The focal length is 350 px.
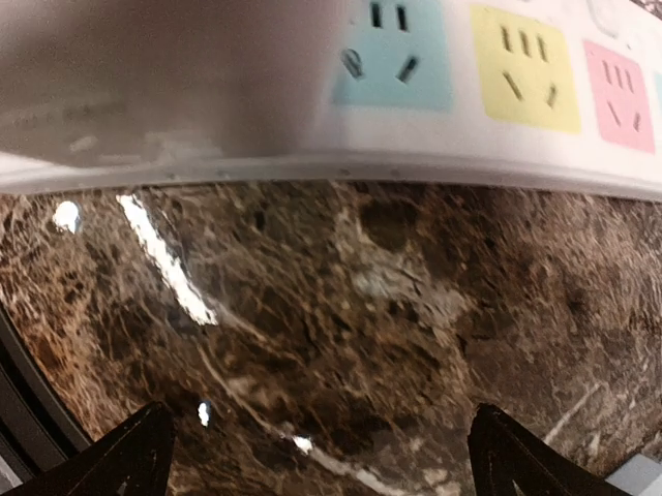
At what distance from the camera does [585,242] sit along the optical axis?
0.111m

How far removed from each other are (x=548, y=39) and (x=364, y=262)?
0.284 feet

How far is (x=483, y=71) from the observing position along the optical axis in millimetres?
73

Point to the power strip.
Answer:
(311, 145)

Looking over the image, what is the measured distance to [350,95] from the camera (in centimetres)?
7.1

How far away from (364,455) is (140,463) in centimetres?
7.3

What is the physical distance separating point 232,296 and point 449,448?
0.095 m

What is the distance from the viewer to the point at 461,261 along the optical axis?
106 millimetres

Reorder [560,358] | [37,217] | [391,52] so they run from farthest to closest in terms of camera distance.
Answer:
[560,358], [37,217], [391,52]

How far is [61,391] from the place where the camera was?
9.5 centimetres

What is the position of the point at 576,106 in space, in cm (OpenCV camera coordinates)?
(7.1, -4.0, 7.6)

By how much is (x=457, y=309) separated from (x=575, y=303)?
0.055 m

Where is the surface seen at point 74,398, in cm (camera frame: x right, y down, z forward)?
(-8.6, 5.2, 9.6)

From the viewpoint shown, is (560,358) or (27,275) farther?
(560,358)

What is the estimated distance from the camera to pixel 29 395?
9.4cm

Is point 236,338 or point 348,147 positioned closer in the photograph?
point 348,147

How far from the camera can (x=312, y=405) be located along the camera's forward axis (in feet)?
0.342

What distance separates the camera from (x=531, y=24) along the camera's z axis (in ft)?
0.240
